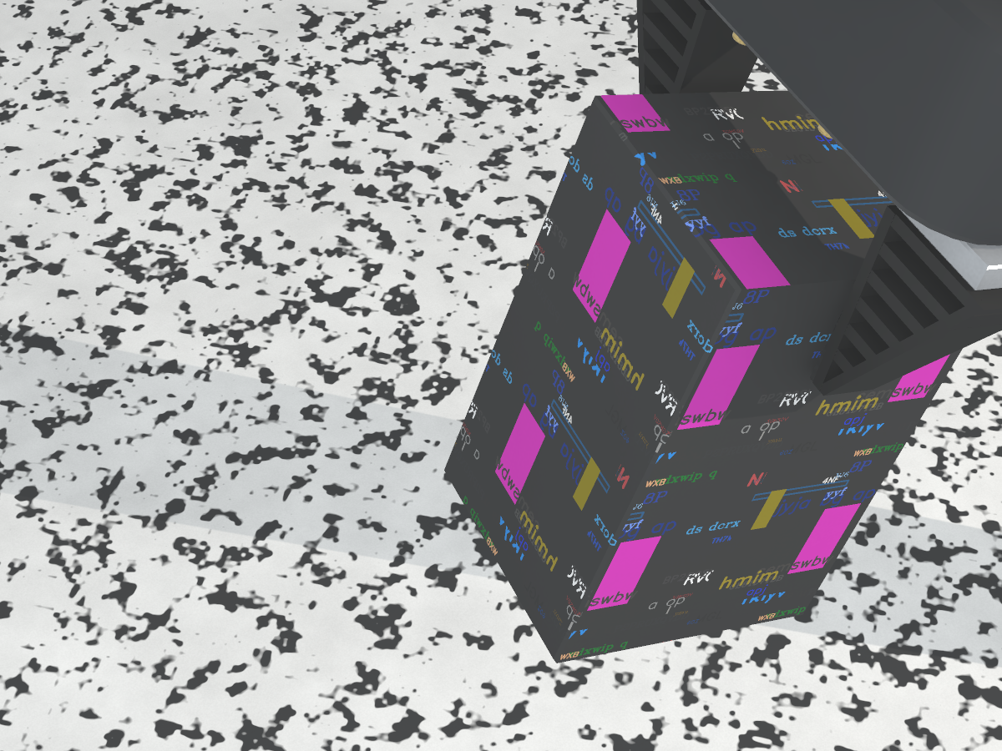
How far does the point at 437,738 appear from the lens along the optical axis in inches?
32.15

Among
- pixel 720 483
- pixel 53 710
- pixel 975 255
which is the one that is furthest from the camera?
pixel 53 710

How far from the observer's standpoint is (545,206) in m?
1.073

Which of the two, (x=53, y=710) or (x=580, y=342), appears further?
(x=53, y=710)

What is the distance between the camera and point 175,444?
36.94 inches

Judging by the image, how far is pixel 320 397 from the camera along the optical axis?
963 mm

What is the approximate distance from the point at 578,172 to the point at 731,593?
4.47 inches

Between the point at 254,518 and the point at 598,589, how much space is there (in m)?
0.463

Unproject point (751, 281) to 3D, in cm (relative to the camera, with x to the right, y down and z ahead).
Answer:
(5.0, -1.9, 40.6)

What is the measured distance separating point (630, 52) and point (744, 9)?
768mm

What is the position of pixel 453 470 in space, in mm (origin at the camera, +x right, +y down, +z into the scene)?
(-12, 24, 508)

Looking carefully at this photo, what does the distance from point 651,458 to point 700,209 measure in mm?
55

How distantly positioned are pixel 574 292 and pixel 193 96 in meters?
0.729

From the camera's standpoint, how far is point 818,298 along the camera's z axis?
1.368 ft

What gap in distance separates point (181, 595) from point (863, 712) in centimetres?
29.2

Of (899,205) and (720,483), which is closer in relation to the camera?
(899,205)

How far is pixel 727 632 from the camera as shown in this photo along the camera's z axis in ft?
2.819

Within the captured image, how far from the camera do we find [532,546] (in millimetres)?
479

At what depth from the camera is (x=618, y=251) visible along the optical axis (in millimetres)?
437

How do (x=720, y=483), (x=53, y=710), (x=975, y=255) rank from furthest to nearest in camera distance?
(x=53, y=710), (x=720, y=483), (x=975, y=255)

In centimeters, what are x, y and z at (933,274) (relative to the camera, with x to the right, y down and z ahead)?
(8.6, -2.0, 40.2)

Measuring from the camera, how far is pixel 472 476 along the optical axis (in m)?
0.500
